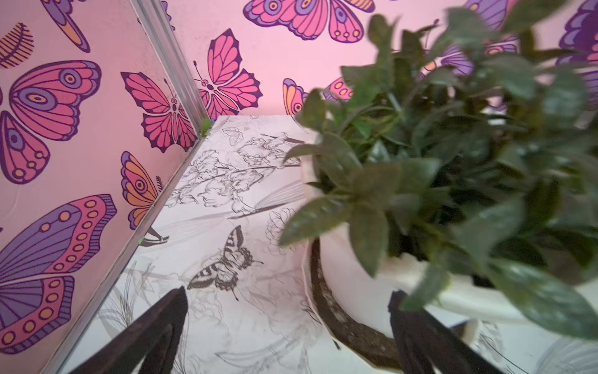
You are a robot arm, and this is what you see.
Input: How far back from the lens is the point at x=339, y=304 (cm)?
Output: 20.3
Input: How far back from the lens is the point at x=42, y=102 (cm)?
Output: 24.6
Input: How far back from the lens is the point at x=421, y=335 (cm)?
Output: 7.3
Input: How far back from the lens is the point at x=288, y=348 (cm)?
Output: 20.0
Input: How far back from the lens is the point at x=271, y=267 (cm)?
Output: 25.0
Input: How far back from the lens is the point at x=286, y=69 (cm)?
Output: 40.6
